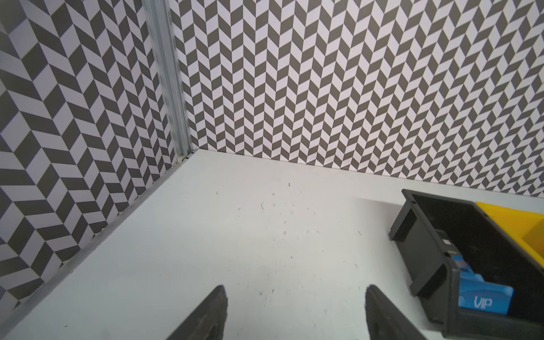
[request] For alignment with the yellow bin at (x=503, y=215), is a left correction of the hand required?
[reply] no
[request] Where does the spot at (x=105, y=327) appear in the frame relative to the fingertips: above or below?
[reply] below
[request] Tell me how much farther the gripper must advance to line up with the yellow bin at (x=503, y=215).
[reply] approx. 18.7cm
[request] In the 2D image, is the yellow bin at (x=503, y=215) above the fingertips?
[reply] yes
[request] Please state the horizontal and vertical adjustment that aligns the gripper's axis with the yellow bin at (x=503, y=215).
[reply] right by 34.8cm, down by 9.4cm
